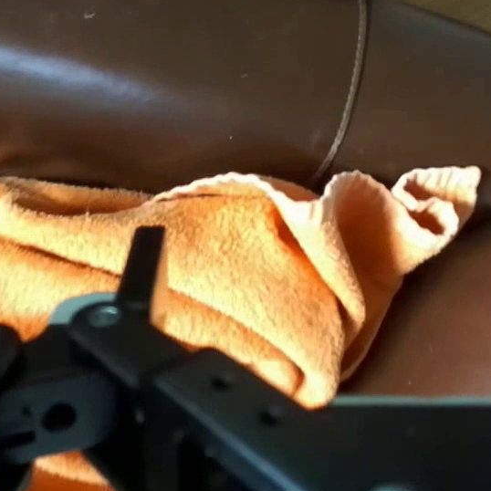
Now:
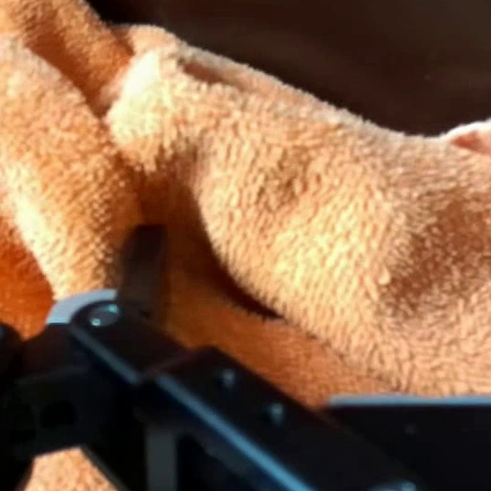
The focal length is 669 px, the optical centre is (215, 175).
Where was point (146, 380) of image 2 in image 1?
on the gripper
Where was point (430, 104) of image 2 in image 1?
[144, 174]
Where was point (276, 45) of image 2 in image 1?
[56, 168]
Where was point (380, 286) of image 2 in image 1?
hidden
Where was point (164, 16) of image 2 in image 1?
out of view
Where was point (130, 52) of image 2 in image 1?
out of view
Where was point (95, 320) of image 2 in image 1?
on the gripper
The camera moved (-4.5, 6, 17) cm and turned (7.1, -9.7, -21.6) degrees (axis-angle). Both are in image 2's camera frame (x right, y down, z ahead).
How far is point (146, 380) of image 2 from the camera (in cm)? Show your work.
Same point in image 1: it moves with the camera, so can't triangulate
Estimated depth ≈ 9.4 cm
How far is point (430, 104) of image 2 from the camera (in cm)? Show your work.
Same point in image 1: (144, 174)
Lens distortion: small
Without the rotation = (144, 174) rotated by (-7.1, 9.7, 21.6) degrees = (245, 250)
Disparity in x = 245 − 430 = -185 px
Pixels from centre = 245 − 215 = 30 px
Depth = (focal length × move right − pixels from centre × move ahead) / disparity = (669 × (-4.5) − 30 × 17) / (-185) = (-3010.5 − 510) / (-185) = -3520.5 / (-185) = 19.0 cm
